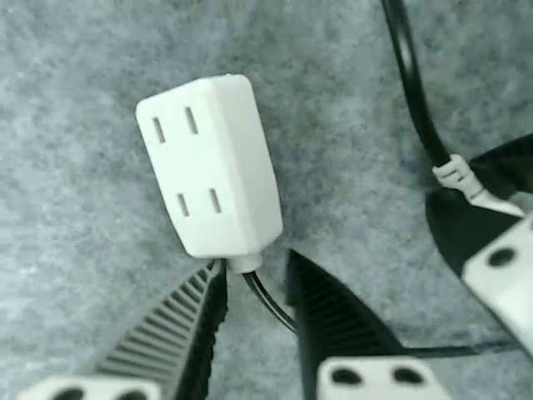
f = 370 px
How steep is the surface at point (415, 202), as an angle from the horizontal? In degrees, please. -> 0
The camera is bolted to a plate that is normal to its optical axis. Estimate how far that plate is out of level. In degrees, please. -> 13
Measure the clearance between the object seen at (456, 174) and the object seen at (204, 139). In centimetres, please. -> 5
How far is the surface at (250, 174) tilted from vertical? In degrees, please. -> 48
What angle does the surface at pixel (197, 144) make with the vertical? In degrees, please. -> 58
